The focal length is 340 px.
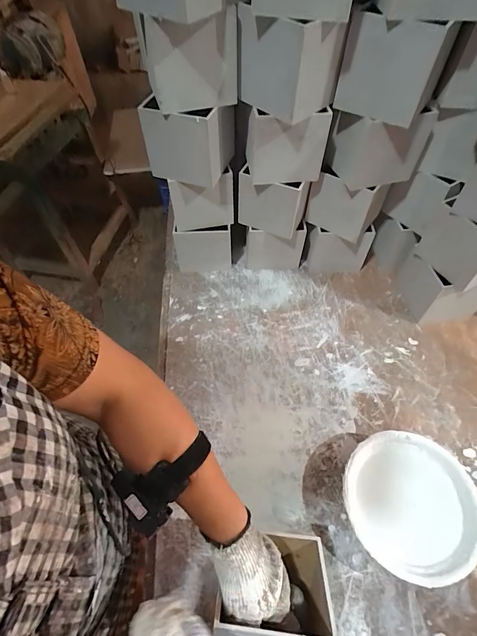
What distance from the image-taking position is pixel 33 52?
1292 millimetres

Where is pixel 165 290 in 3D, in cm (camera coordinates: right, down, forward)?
(-15.5, -5.9, 72.5)

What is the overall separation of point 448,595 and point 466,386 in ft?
1.026

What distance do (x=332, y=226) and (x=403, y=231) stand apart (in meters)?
0.145

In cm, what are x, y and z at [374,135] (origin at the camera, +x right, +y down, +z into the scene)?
(20.5, -27.6, 51.6)

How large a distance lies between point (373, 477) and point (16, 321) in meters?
0.472

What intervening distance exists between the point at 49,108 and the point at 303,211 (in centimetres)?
114.4

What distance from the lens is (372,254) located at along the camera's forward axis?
0.782 m

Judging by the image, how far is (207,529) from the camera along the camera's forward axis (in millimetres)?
331

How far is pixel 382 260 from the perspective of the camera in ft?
2.476

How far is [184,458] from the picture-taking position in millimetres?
329

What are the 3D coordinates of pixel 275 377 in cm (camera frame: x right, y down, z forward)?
(6.5, 10.5, 60.5)

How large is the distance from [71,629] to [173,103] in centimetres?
57.8

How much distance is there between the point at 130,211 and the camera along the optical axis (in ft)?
6.426

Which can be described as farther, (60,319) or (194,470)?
(194,470)

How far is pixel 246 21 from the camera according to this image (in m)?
0.437

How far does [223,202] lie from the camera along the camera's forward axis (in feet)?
2.095

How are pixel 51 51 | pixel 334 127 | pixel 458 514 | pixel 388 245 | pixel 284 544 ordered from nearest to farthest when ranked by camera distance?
pixel 284 544
pixel 458 514
pixel 334 127
pixel 388 245
pixel 51 51

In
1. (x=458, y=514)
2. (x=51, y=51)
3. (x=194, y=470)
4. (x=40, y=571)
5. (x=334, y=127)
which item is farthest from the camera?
(x=51, y=51)

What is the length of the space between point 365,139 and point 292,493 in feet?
1.802

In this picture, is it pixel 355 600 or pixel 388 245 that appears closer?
pixel 355 600

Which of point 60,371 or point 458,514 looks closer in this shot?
point 60,371

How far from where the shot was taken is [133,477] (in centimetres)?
35.8
